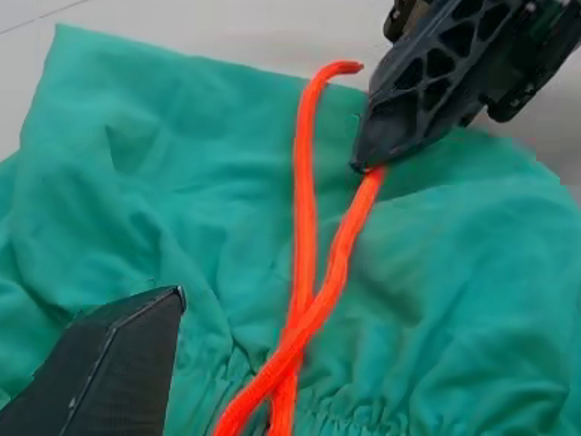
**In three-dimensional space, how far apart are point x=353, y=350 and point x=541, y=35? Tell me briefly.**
The distance separating point x=353, y=350 and point x=541, y=35 is roughly 0.125 m.

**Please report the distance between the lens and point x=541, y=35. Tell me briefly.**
The depth of point x=541, y=35 is 0.186 m.

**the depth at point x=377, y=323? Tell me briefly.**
Point x=377, y=323 is at a depth of 0.128 m.

